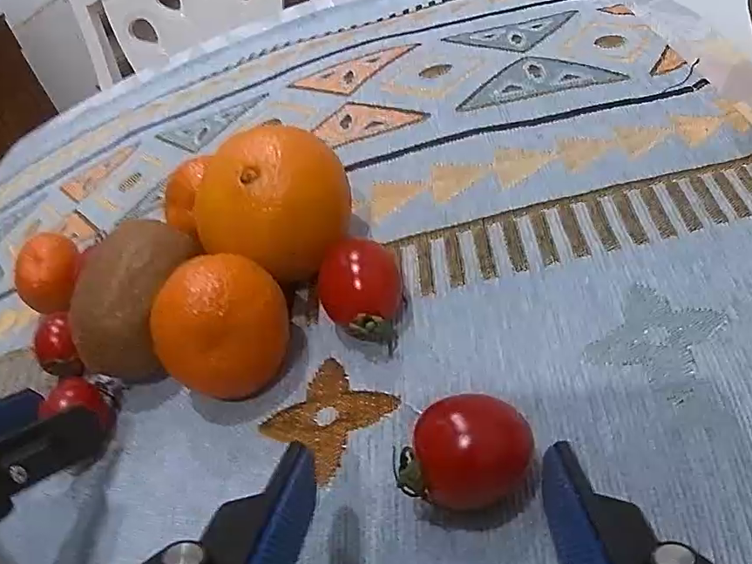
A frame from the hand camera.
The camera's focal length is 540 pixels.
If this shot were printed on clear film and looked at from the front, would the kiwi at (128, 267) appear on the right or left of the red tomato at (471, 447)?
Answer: Left
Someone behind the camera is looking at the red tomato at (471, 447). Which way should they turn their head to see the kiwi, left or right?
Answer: Left
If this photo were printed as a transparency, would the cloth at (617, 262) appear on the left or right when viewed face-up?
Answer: Right
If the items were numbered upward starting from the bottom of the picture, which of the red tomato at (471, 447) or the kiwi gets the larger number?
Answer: The kiwi
